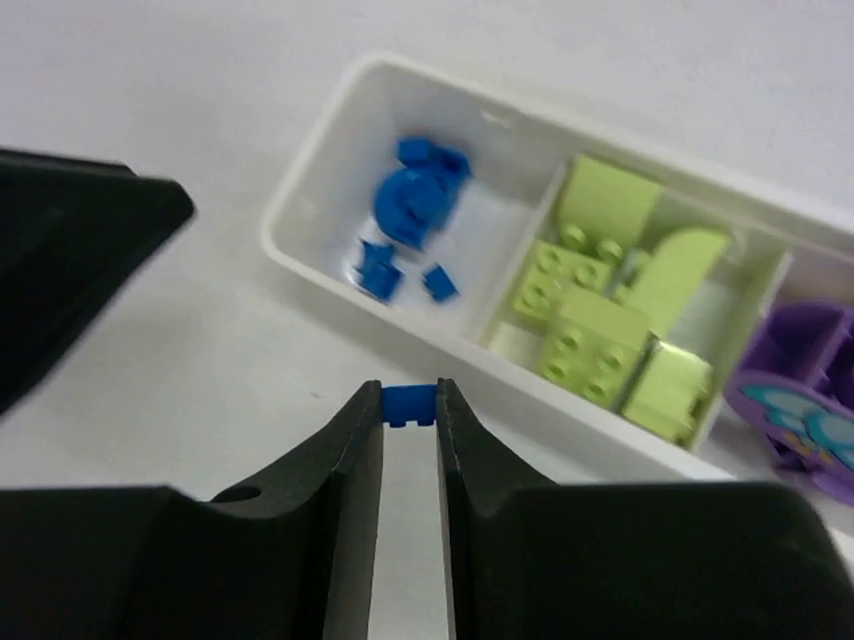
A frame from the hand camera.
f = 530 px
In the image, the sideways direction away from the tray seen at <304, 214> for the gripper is right.
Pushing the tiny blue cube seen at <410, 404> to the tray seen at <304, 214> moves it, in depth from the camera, farther
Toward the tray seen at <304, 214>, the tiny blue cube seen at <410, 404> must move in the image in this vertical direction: up.
